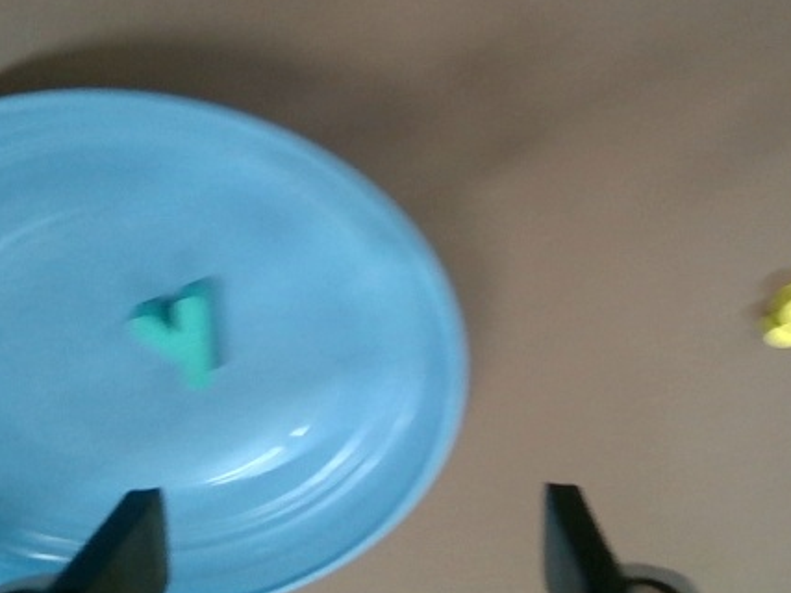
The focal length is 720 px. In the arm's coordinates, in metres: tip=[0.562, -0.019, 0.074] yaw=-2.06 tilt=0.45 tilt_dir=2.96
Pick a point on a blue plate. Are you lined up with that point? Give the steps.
Blue plate: at (397, 340)
Spot straight below the gripper: (334, 317)
Gap right in the picture ≈ 0.019 m
Gap up in the picture ≈ -0.009 m
Picture right, in the arm's axes = (cos(yaw), sin(yaw)) = (cos(-2.06), sin(-2.06)) = (-0.470, -0.883)
Picture up, in the arm's axes = (-sin(yaw), cos(yaw)) = (0.883, -0.470)
Move = gap right × picture right + gap up × picture up = 0.019 × (-0.470, -0.883) + (-0.009) × (0.883, -0.470) = (-0.017, -0.013) m
New position = tip + move = (0.562, -0.019) + (-0.017, -0.013) = (0.545, -0.032) m
Length of the move = √((-0.017)² + (-0.013)²) = 0.021 m
Lined up (within 0.02 m)? 0.021 ≥ 0.02, so no
